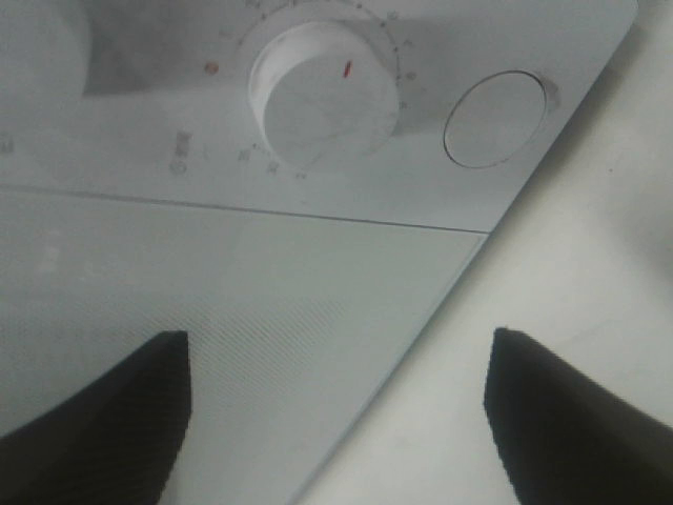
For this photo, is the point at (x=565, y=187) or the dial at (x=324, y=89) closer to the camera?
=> the dial at (x=324, y=89)
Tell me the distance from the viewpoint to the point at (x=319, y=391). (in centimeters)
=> about 26.1 centimeters
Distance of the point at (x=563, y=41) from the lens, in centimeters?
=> about 15.6 centimeters
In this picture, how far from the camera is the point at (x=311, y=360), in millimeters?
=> about 240 millimeters
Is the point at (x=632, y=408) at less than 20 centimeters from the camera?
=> yes
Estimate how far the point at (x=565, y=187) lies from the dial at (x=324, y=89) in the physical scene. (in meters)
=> about 0.118 meters
